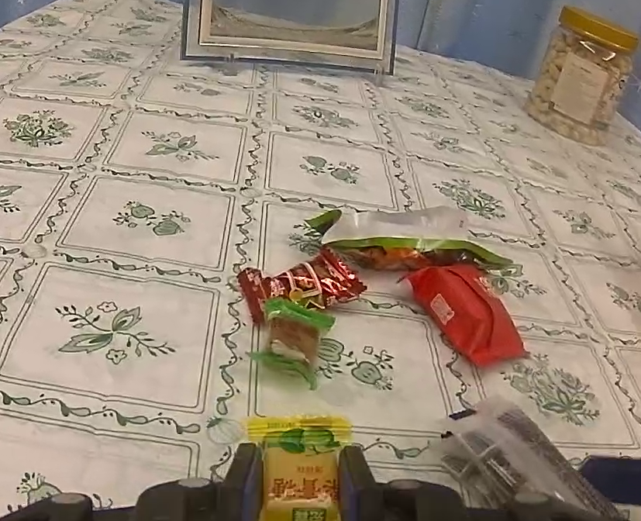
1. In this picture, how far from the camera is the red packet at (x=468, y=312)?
26.1 centimetres
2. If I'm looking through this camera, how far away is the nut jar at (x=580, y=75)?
56.4 centimetres
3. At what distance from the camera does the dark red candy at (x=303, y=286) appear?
26.1 centimetres
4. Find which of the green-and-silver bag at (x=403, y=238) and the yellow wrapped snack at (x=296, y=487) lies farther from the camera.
the green-and-silver bag
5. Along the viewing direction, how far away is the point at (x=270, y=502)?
13.4 centimetres
